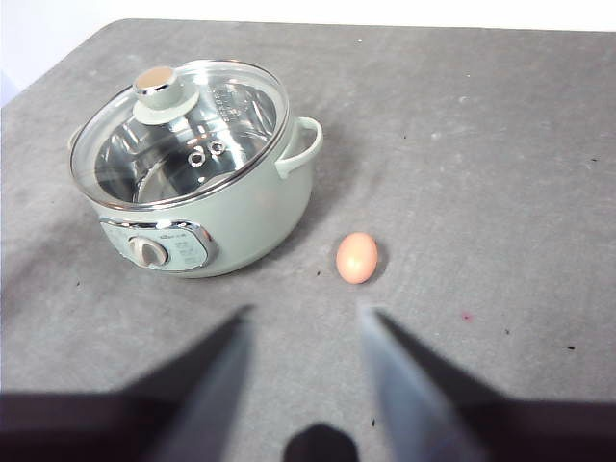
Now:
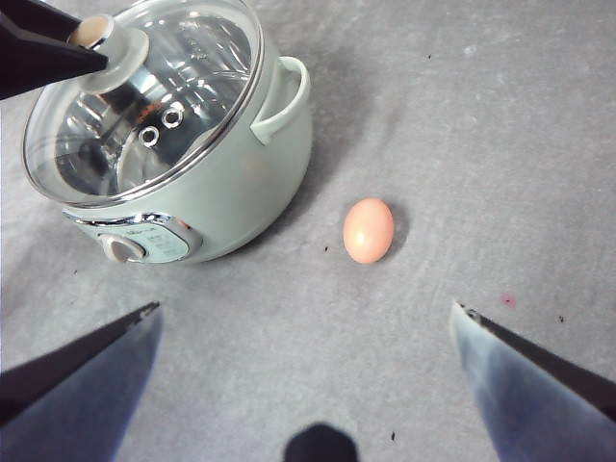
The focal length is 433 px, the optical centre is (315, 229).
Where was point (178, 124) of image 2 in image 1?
[201, 164]
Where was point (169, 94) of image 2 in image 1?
[195, 139]
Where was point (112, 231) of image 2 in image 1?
[145, 234]
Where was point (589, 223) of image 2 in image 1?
[526, 263]
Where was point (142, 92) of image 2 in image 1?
[174, 131]
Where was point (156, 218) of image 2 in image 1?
[187, 225]
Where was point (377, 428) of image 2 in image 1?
[360, 417]
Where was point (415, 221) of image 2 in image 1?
[393, 255]
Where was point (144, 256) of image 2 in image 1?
[165, 262]
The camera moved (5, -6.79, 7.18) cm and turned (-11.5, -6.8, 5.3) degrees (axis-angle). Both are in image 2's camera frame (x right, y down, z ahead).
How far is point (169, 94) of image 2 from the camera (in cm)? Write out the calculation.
Same point in image 1: (195, 139)
Lens distortion: small
With the camera's turn undone = (195, 139) rotated by (11.5, 6.8, -5.3) degrees = (231, 57)
Parallax in x = 231 − 169 = 62 px
Pixels from centre = 231 − 315 = -84 px
Depth = (focal length × move right − pixels from centre × move ahead) / parallax = (433 × 5 − (-84) × 7.18) / 62 = (2165 − (-603.12)) / 62 = 2768.12 / 62 = 44.6 cm
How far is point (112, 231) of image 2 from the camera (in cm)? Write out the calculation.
Same point in image 1: (145, 234)
Lens distortion: small
With the camera's turn undone = (145, 234) rotated by (11.5, 6.8, -5.3) degrees = (197, 161)
Parallax in x = 197 − 112 = 85 px
Pixels from centre = 197 − 315 = -118 px
Depth = (focal length × move right − pixels from centre × move ahead) / parallax = (433 × 5 − (-118) × 7.18) / 85 = (2165 − (-847.24)) / 85 = 3012.24 / 85 = 35.4 cm
